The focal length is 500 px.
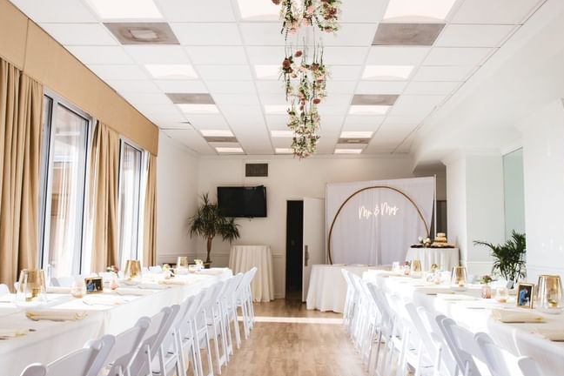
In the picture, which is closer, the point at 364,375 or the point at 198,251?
the point at 364,375

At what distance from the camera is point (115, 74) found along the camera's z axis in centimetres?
649

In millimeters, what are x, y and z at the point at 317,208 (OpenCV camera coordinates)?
(794, 465, 11331)

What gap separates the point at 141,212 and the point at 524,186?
6242mm

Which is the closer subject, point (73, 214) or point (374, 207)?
point (73, 214)

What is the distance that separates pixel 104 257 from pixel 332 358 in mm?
3464

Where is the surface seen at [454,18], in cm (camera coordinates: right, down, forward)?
(158, -155, 466)

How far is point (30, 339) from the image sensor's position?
6.61 feet

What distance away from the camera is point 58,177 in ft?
20.7

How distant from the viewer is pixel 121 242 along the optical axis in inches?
328

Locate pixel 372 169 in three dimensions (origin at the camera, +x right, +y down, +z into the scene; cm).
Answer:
(214, -44, 1185)

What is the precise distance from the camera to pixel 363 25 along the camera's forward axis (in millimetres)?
4862

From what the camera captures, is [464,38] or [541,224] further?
[541,224]

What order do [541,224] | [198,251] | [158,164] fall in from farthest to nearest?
[198,251] → [158,164] → [541,224]

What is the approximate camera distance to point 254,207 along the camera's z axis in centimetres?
1177

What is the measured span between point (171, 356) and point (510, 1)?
12.8 ft

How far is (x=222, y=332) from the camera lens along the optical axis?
16.4ft

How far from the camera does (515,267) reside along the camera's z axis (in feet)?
26.2

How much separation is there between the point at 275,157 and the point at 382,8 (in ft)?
25.0

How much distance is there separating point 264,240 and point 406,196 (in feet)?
11.4

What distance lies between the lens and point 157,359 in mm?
3071

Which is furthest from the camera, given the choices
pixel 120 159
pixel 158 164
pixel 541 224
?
pixel 158 164

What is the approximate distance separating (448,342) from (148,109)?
6.76m
